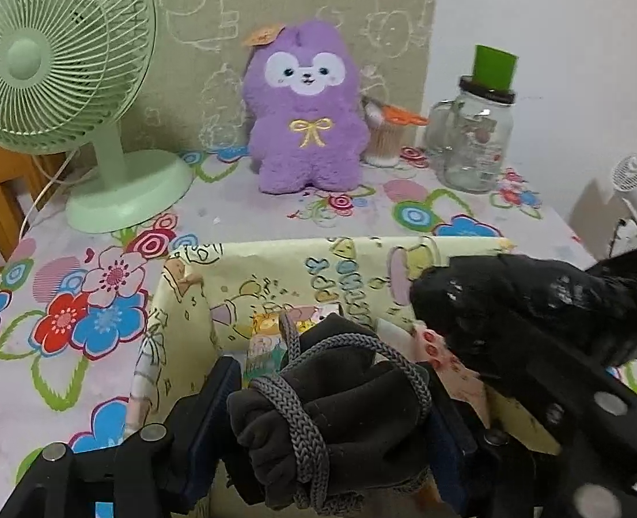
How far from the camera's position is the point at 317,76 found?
36.4cm

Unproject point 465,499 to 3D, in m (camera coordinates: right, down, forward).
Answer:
(0.031, 0.050, 0.057)

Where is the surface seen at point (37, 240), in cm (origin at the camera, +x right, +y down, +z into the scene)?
(-34.2, -2.6, 33.2)

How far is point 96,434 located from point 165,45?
458mm

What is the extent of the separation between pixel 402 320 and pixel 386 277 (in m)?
0.04

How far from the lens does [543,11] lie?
37.9cm

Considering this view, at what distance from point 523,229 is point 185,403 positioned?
0.41 m

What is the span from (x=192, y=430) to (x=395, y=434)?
0.05 m

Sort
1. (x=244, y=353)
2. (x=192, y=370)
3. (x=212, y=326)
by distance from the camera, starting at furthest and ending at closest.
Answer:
(x=244, y=353) > (x=212, y=326) > (x=192, y=370)

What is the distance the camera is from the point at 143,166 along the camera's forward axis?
41.0cm

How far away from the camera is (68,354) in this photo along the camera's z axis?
0.23m

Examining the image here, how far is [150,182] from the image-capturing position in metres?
0.38

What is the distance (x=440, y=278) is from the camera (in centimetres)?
10.0

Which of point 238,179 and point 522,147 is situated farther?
point 522,147

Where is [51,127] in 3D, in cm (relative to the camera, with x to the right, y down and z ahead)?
(-23.4, -11.8, 23.0)

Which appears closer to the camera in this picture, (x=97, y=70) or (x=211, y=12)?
(x=97, y=70)

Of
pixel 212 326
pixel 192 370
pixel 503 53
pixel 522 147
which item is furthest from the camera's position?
pixel 522 147

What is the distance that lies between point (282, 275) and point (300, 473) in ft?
0.40

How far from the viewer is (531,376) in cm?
7.1

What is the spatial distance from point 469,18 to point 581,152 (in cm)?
38.8

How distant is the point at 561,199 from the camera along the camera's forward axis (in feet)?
2.12

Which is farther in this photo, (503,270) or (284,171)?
(284,171)

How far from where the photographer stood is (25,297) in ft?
0.87
